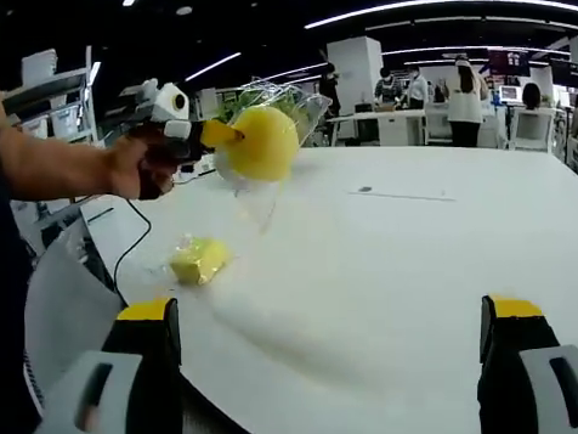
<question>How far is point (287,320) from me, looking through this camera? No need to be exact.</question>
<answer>0.31 m</answer>
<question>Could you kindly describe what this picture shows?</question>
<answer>In a busy indoor workspace, a person's hand holds a device with a yellow tip against a round yellow item in a clear bag above a white table, where a wrapped yellow block also lies.</answer>
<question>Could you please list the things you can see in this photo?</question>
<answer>I can see a white table, a wrapped yellow block, a round yellow item in a clear bag, a hand holding a device with a yellow tip, two yellow-tipped gripper fingers, shelves and several people in the background.</answer>
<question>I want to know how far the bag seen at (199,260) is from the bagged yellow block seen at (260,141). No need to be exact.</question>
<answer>0.24 m</answer>
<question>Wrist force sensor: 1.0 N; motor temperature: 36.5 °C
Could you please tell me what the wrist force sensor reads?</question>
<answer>It reads 1.0 N.</answer>
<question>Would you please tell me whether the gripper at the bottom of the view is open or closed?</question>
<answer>The gripper is open, with its two fingers spread wide apart.</answer>
